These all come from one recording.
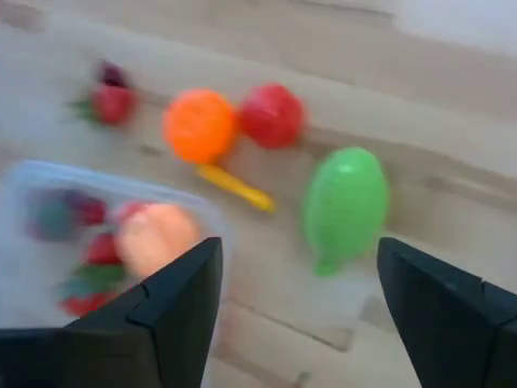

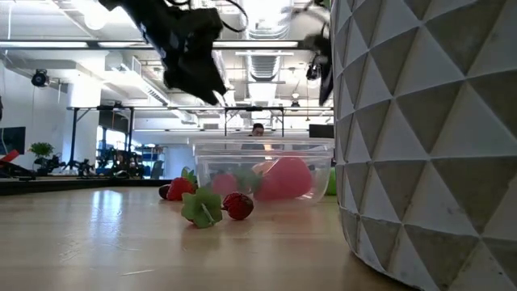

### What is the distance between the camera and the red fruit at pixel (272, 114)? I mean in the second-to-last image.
In camera coordinates, the red fruit at pixel (272, 114) has a depth of 8.6 inches.

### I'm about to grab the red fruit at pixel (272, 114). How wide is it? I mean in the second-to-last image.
The width across the red fruit at pixel (272, 114) works out to 1.7 inches.

